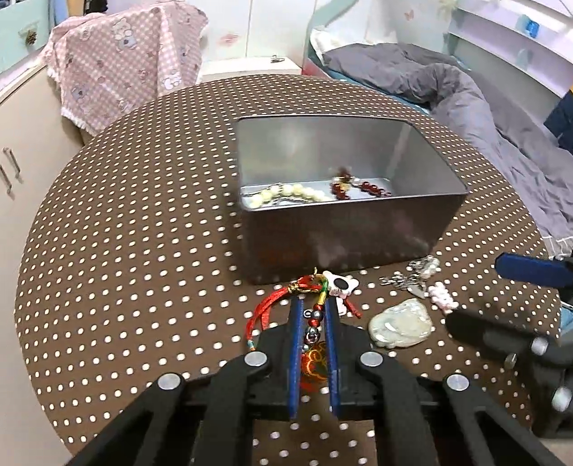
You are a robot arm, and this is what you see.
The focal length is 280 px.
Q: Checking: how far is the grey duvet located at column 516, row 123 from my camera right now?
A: 86.8 cm from the camera.
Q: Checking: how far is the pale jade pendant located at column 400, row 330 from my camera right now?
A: 15.1 cm from the camera.
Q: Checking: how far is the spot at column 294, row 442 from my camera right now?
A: 11.6 cm from the camera.
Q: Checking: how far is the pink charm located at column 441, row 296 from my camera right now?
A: 17.1 cm from the camera.
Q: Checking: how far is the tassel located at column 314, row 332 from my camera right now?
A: 12.4 cm from the camera.
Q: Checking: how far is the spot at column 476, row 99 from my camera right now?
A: 76.7 cm from the camera.
